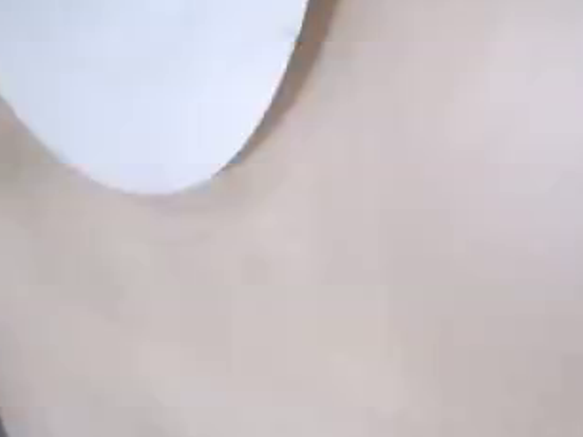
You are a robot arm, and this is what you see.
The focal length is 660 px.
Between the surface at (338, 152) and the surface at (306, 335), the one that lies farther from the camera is the surface at (306, 335).
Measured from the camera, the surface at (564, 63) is 0.11 metres away.
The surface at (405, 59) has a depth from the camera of 0.12 metres.
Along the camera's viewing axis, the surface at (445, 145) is 0.12 metres out.
